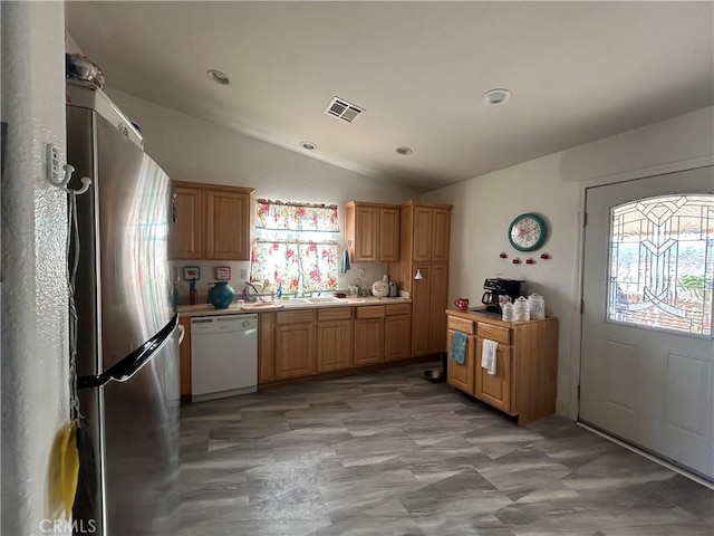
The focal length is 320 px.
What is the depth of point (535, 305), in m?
3.193
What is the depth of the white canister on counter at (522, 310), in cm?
309.0
